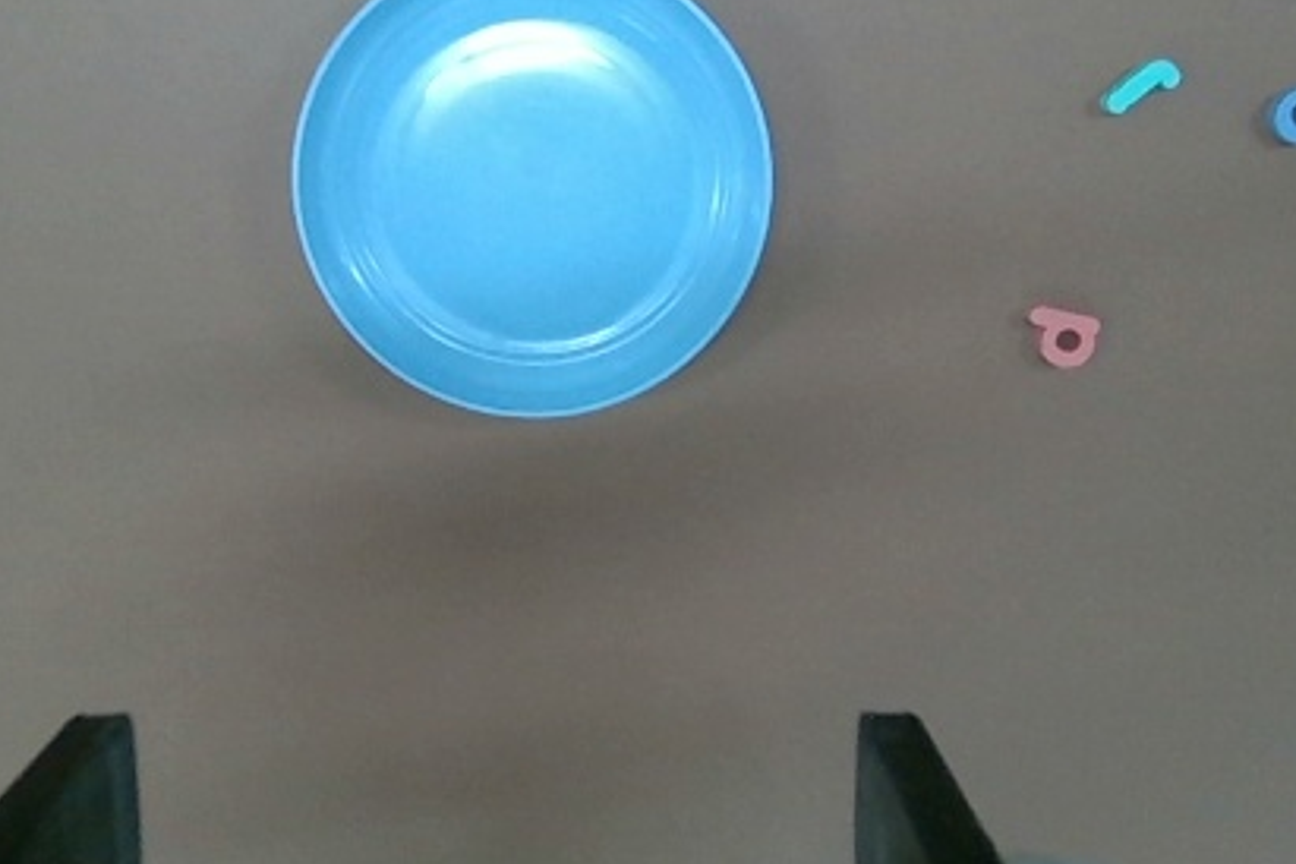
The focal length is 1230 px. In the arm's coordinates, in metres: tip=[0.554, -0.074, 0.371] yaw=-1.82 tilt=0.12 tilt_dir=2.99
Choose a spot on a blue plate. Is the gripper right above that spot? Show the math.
Blue plate: pixel (534, 178)
Where the gripper would land: (543, 247)
Offset right in the picture ≈ -0.003 m
Offset up in the picture ≈ 0.029 m
Picture right, in the arm's axes = (cos(yaw), sin(yaw)) = (cos(-1.82), sin(-1.82)) = (-0.247, -0.969)
Picture up, in the arm's axes = (-sin(yaw), cos(yaw)) = (0.969, -0.247)
Move = offset right × picture right + offset up × picture up = -0.003 × (-0.247, -0.969) + 0.029 × (0.969, -0.247) = (0.029, -0.004) m
Goal = tip + move = (0.554, -0.074) + (0.029, -0.004) = (0.583, -0.078) m
Distance to move = √(0.029² + (-0.004)²) = 0.029 m
Lined up (within 0.02 m)? 0.029 ≥ 0.02, so no
